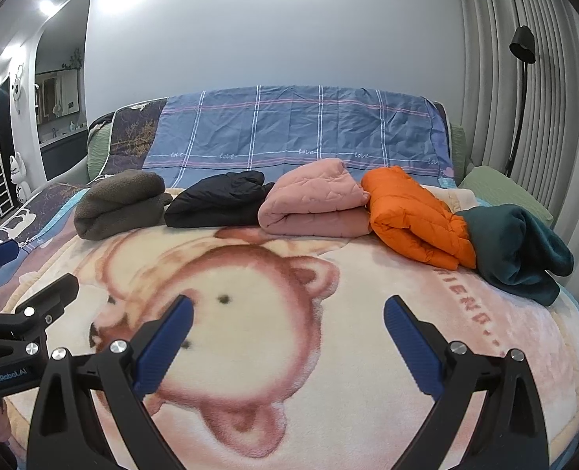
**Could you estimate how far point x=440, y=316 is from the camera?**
0.278 metres

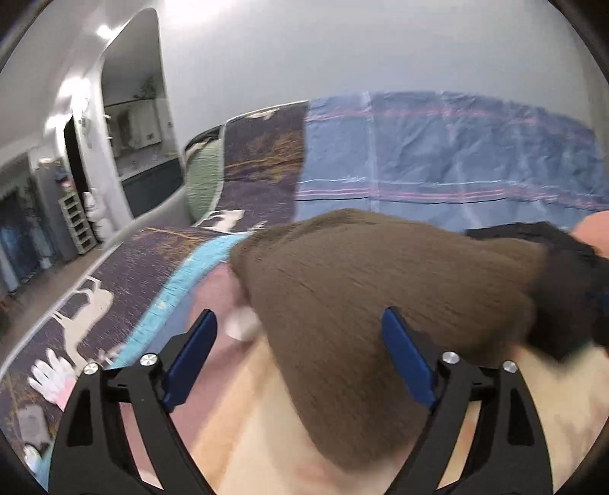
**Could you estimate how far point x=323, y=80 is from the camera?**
0.881 metres

